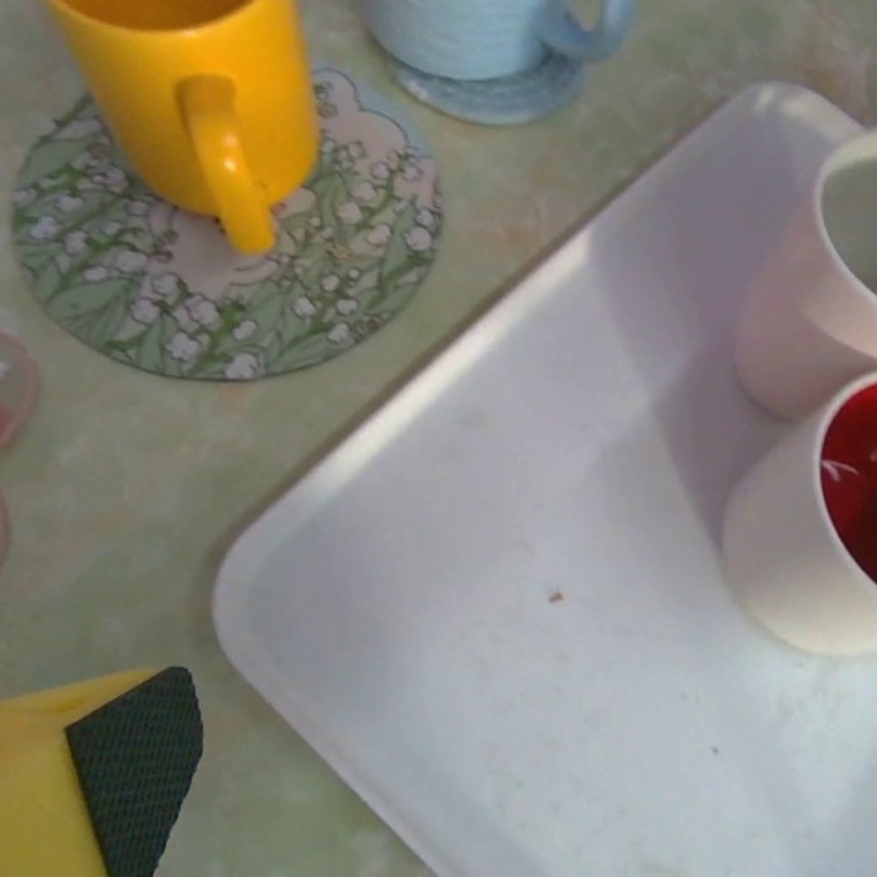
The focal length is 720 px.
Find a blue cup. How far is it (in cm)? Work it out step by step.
Position in the image: (468, 41)
Opposite edges: (379, 40), (622, 40)
Size in pixels = 622 - 379 = 243 px
Physical size: about 11.7 cm
Depth = focal length * physical size / size in pixels = 720 * 11.7 / 243 = 34.7 cm
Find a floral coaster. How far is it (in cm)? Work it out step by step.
Position in the image: (139, 274)
Opposite edges: (19, 255), (442, 206)
Size in pixels = sqrt((442 - 19)^2 + (255 - 206)^2) = 426 px
Physical size: about 17.7 cm
Depth = focal length * physical size / size in pixels = 720 * 17.7 / 426 = 29.9 cm
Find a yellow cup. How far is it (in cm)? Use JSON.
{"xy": [200, 86], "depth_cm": 23.4}
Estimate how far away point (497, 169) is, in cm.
34.4
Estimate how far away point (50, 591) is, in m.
0.251
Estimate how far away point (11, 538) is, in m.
0.256
